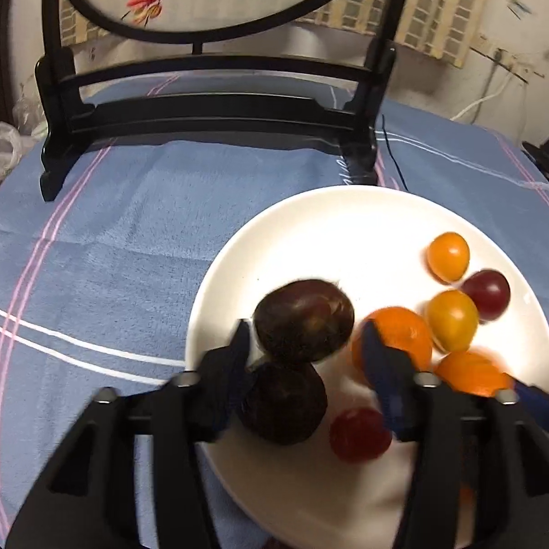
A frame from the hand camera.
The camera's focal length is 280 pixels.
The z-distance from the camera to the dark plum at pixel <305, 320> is 94 mm.
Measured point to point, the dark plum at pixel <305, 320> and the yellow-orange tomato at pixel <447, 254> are 144 mm apart.
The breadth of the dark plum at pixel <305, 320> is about 37 mm.
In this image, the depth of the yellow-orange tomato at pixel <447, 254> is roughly 189 mm.
